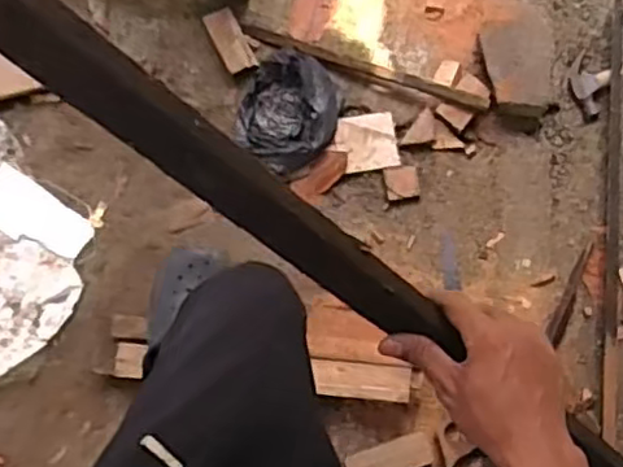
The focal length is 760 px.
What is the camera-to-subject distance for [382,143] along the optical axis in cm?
143.4

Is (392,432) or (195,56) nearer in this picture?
(392,432)

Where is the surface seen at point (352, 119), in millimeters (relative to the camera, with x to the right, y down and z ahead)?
(82, -206, 1433)

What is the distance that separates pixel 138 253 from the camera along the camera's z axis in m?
1.451

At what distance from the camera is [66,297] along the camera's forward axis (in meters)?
1.454

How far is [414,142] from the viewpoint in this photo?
56.94 inches

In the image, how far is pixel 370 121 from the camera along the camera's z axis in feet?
4.704

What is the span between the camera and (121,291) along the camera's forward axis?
1446 millimetres

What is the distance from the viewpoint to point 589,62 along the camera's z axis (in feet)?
4.768

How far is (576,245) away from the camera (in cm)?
137.1

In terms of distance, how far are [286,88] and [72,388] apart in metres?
0.653

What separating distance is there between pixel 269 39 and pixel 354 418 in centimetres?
72.6

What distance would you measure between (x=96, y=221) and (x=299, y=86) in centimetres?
43.3

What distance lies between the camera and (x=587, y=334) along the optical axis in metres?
1.338

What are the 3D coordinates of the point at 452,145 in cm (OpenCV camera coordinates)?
(27.0, -16.6, 144.0)

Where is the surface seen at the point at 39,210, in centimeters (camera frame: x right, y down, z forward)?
(-45.8, -3.3, 147.6)

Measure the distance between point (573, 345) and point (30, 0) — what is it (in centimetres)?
117.8

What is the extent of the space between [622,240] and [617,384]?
286mm

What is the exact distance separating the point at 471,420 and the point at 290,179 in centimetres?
99.6
